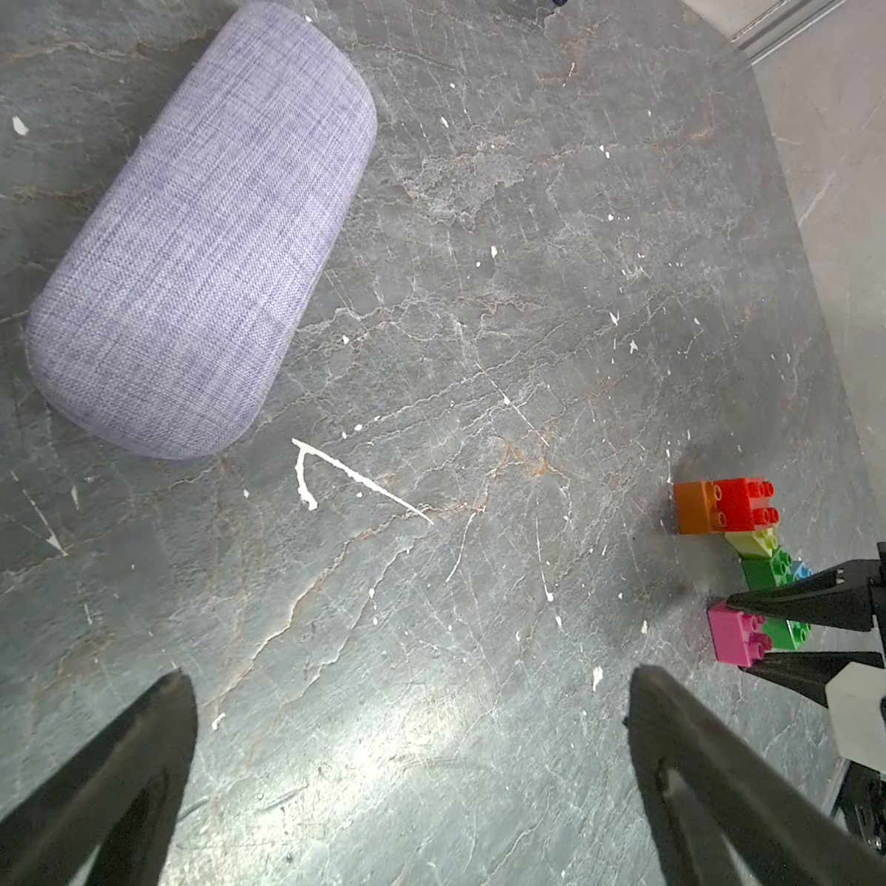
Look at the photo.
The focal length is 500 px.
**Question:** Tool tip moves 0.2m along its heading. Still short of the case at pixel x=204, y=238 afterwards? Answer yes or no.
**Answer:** no

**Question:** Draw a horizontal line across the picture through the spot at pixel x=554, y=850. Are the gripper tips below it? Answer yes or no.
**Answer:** no

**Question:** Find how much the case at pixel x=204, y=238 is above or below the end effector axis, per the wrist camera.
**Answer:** up 0.069m

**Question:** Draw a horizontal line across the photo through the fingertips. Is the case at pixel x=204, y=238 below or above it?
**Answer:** above

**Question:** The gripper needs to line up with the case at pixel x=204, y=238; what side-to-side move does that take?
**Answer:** left 0.057m

